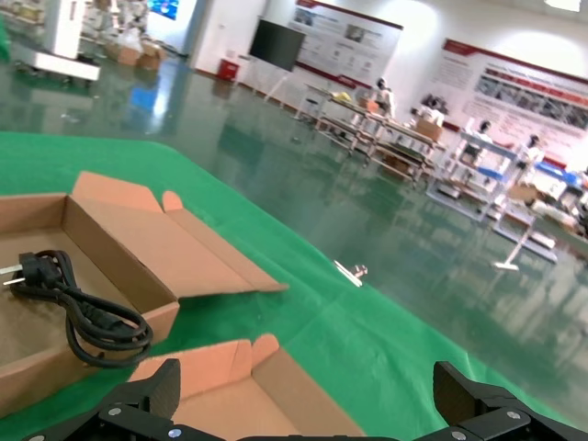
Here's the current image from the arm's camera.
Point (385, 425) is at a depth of 40 cm.
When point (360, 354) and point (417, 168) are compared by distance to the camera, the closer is point (360, 354).
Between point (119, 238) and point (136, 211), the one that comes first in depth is point (119, 238).
